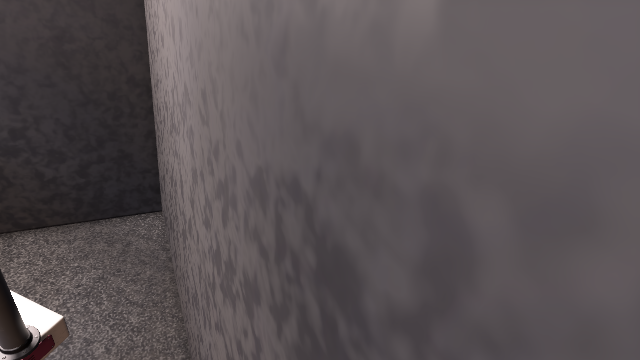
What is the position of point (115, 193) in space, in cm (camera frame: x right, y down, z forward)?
(-111.8, 7.4, 210.7)

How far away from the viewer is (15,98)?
5.431 ft

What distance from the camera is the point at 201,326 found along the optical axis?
1123 millimetres

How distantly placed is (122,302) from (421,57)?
6.480ft

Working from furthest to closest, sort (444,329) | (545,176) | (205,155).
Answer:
(205,155) → (444,329) → (545,176)

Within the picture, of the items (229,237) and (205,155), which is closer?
(229,237)

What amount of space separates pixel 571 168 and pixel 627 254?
1.14 inches

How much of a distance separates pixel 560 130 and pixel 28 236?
248.8cm

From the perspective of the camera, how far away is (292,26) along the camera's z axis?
0.989ft

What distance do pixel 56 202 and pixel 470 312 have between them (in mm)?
2323

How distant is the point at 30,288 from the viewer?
5.798 ft

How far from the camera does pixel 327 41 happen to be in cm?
25.4

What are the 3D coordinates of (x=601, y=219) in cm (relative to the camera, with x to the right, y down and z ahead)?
(8.5, 1.2, 11.6)

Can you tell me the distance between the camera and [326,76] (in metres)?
0.26

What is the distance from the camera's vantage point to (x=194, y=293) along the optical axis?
1191 millimetres

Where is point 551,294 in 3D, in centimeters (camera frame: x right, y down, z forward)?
(8.0, 4.0, 13.3)

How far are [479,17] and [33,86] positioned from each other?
2018mm

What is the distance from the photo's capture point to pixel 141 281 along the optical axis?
6.220 feet

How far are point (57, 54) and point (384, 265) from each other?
1902mm

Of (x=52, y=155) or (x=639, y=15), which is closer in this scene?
(x=639, y=15)

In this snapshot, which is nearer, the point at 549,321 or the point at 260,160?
the point at 549,321

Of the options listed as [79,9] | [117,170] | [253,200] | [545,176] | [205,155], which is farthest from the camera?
[117,170]

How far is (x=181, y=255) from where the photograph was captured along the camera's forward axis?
1.45 m
